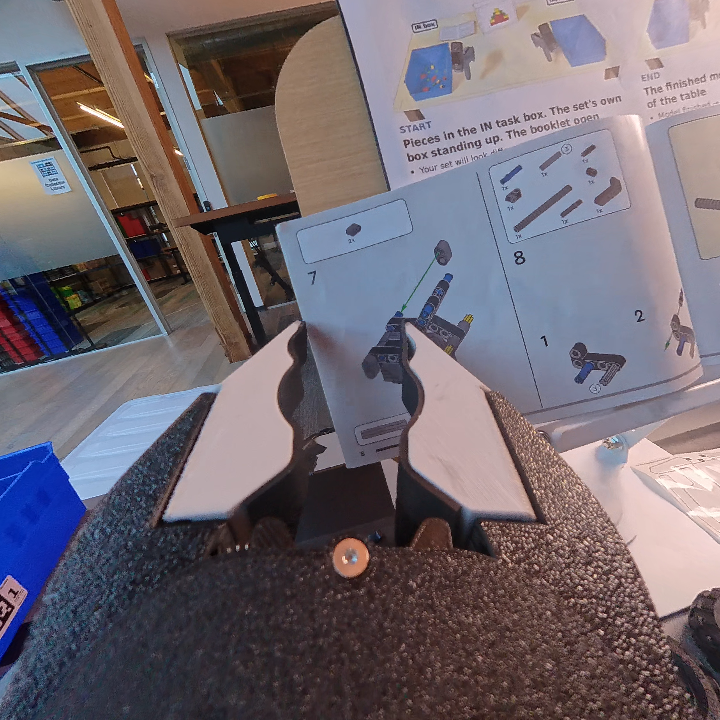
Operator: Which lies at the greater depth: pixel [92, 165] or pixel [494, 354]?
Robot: Pixel [92, 165].
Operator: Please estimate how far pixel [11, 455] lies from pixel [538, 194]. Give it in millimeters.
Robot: 564 mm.
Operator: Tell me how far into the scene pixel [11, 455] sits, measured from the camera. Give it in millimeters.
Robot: 364 mm.
